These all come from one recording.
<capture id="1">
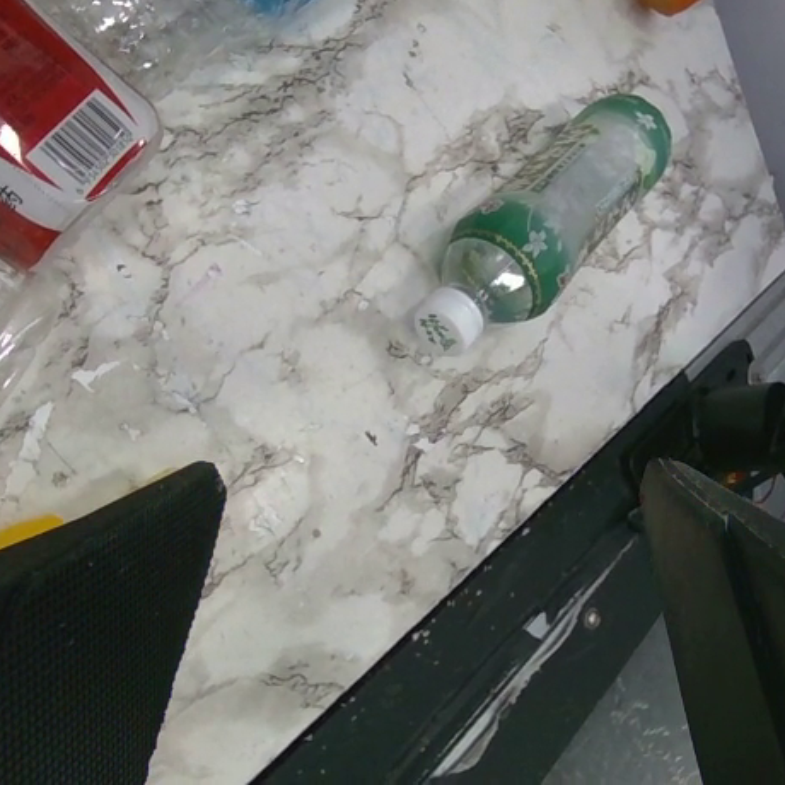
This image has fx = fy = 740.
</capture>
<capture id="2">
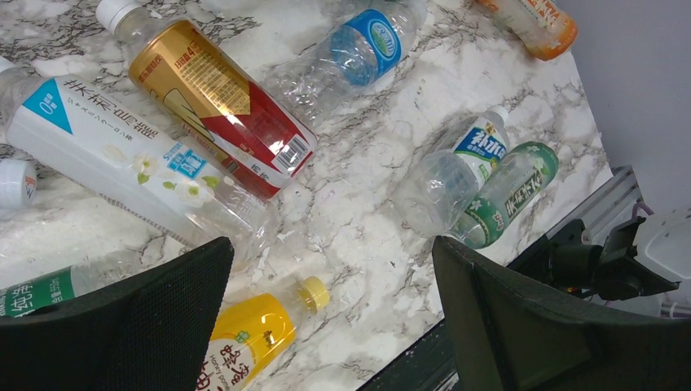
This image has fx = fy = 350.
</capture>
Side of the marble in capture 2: right.
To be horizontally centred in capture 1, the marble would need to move right.
